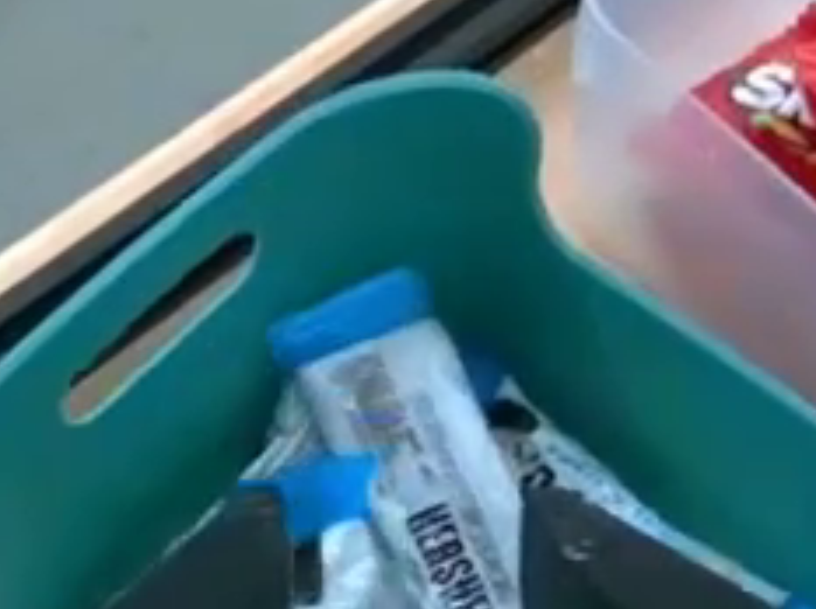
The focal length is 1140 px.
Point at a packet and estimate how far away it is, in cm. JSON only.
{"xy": [369, 355], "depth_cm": 23.0}
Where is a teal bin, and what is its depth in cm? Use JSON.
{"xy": [50, 498], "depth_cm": 19.3}
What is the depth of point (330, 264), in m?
0.220
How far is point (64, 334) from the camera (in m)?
0.179
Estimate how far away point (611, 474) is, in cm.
23.9
